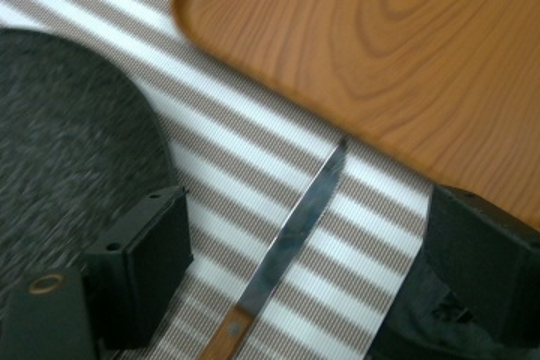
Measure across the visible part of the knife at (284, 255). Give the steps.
Physical size ≈ 1.4 cm
Opposite edges: (270, 247), (292, 261)
Size in the image = √((292 − 270)² + (261 − 247)²) = 26 px
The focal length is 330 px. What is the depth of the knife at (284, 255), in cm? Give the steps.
Distance from the camera = focal length × physical size / size in the image = 330 × 1.4 / 26 = 17.8 cm
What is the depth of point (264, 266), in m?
0.18
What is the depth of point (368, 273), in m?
0.18
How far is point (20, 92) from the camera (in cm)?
19.1
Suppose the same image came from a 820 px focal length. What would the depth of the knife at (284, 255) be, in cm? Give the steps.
Distance from the camera = focal length × physical size / size in the image = 820 × 1.4 / 26 = 44.2 cm
